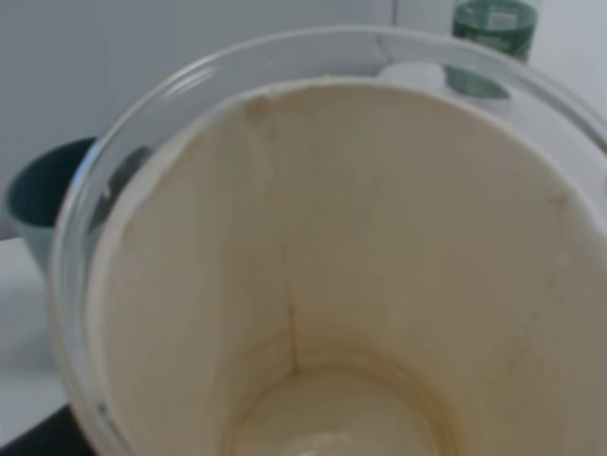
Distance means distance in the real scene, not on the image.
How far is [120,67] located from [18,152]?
4.04 inches

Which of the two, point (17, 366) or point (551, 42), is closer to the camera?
point (17, 366)

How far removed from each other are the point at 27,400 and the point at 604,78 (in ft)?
1.709

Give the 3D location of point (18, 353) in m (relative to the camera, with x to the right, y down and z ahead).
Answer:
(-0.145, 0.066, 0.297)

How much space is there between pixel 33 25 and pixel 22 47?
0.018m

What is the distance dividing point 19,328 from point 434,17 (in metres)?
0.527

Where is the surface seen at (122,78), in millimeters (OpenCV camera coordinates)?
(-145, -118, 471)

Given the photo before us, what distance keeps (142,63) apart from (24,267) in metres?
0.202

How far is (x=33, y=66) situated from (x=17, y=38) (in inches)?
0.88

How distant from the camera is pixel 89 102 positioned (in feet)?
1.523

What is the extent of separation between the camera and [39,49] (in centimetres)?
42.3

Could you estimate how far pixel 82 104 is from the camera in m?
0.462

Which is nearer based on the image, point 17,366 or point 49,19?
point 17,366

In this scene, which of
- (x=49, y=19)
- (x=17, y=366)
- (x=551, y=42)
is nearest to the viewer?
(x=17, y=366)

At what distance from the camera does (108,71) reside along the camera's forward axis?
1.513 ft

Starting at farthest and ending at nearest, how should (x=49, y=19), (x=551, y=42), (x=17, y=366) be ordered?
(x=551, y=42), (x=49, y=19), (x=17, y=366)

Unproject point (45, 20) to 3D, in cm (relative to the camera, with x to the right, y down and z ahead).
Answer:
(-18.3, -14.5, 41.4)

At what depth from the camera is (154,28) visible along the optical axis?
464 millimetres

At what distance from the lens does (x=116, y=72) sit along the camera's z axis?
1.524ft

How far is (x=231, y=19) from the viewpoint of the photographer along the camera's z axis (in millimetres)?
500

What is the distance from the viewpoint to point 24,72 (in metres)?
0.425

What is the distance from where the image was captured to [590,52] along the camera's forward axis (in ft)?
1.881
